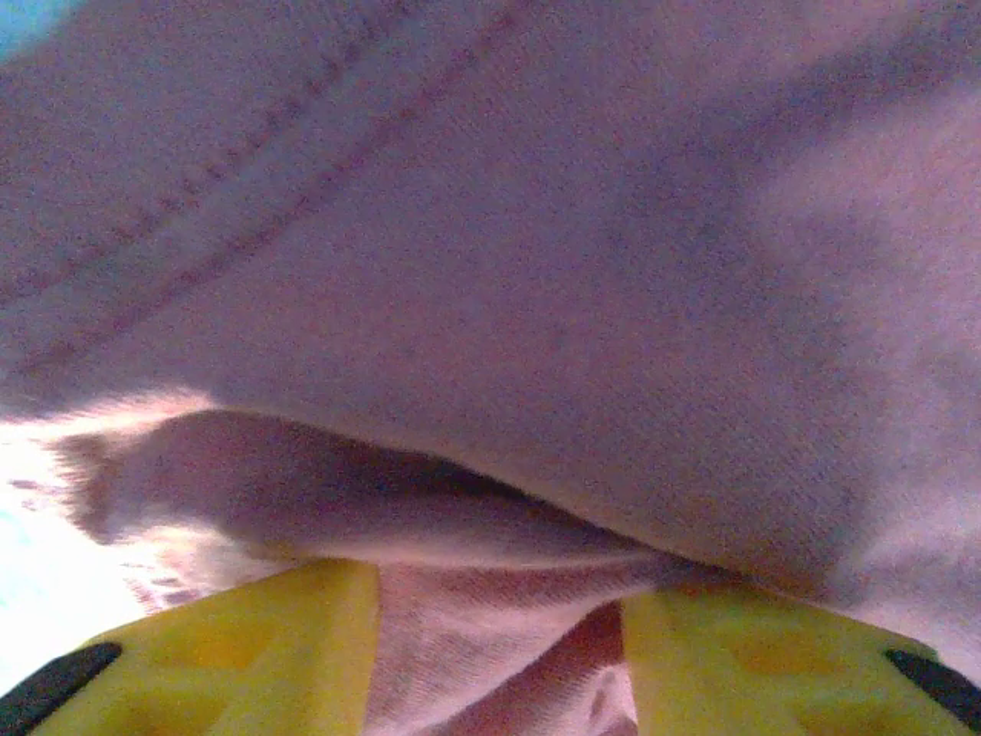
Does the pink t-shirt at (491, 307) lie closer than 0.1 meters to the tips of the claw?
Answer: yes
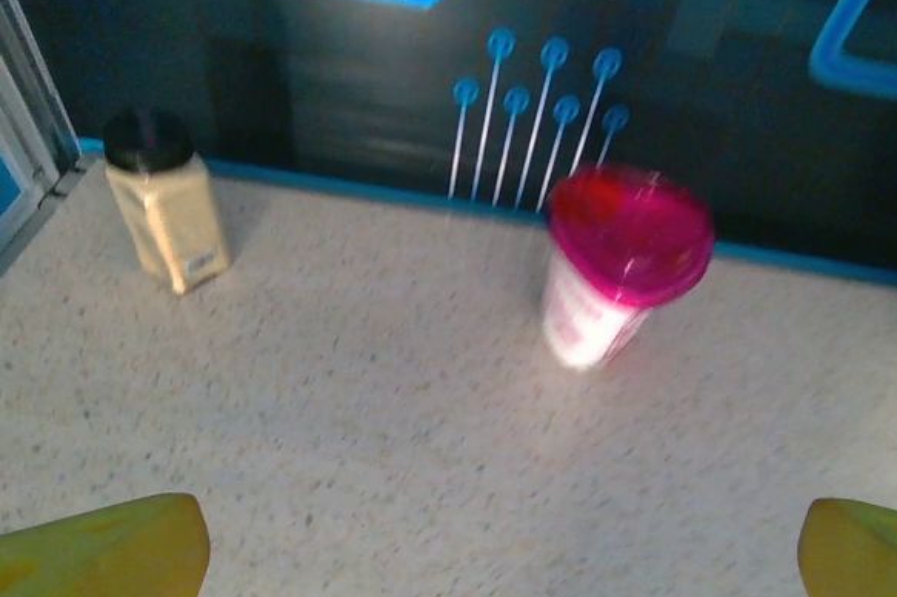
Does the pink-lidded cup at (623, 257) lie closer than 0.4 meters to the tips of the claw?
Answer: yes
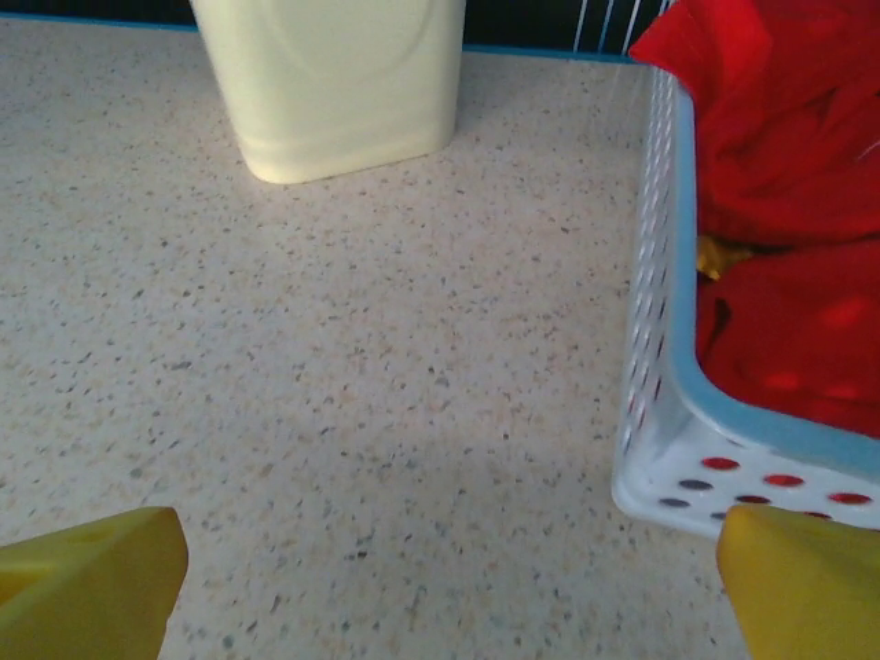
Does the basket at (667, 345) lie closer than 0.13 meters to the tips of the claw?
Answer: yes
